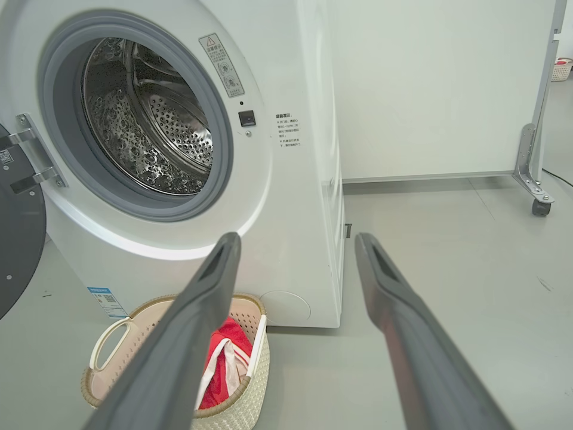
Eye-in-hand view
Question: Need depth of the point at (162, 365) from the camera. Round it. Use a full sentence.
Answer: Seen from the camera, the point at (162, 365) lies at a depth of 6 cm.

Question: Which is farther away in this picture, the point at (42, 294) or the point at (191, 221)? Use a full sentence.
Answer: As for the point at (42, 294) and the point at (191, 221), the farther away is the point at (42, 294).

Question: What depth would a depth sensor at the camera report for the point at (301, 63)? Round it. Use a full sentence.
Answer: The camera is separated from the point at (301, 63) by 36 cm.

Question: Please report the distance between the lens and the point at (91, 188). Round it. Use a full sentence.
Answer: Looking through the camera, the point at (91, 188) is about 53 cm away.

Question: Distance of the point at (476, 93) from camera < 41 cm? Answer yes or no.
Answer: no

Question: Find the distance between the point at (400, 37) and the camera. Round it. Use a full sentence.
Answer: The point at (400, 37) lies at roughly 84 cm from the camera.

